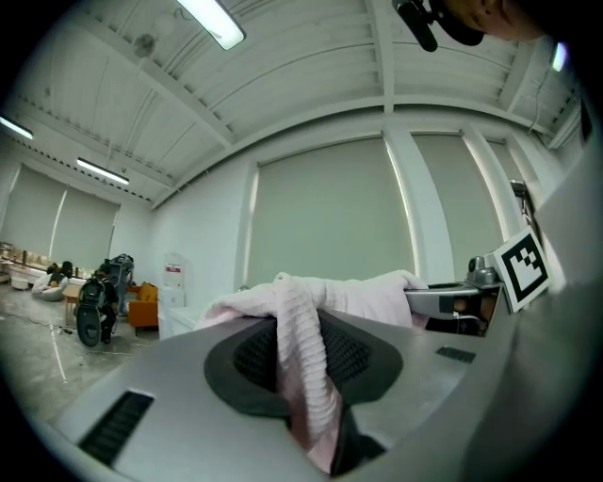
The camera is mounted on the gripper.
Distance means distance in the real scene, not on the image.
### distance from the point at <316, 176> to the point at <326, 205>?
0.36 metres

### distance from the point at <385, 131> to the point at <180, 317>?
2.43 metres

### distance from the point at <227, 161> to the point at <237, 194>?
0.81 metres

